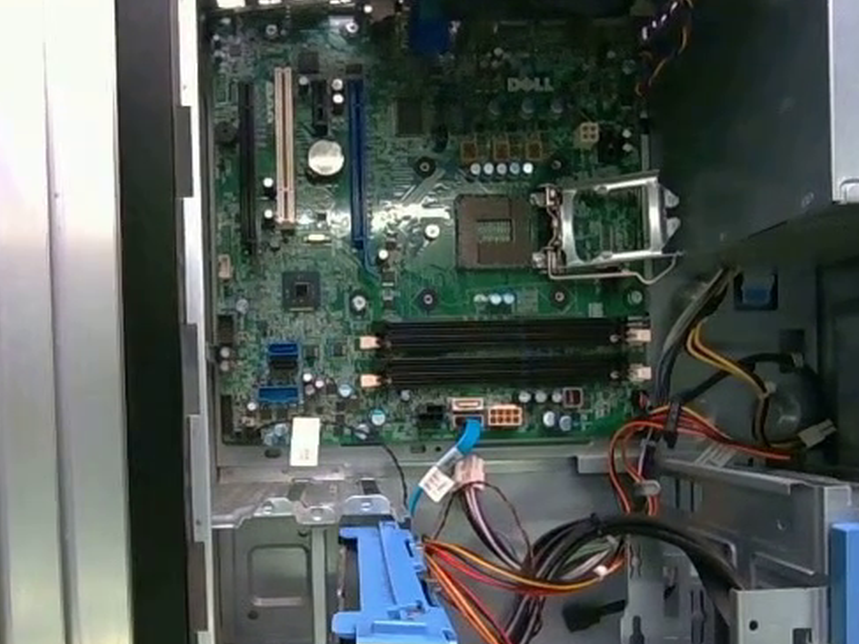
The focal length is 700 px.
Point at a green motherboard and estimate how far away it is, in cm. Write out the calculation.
Pixel: (385, 304)
Edge pixels: (425, 36), (430, 441)
Apparent size = √((430 - 425)² + (441 - 36)²) = 405 px
True size ≈ 22.9 cm
Depth = focal length × true size / apparent size = 700 × 22.9 / 405 = 39.6 cm
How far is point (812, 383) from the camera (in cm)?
40.4
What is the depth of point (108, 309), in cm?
41.0
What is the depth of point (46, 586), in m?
0.412
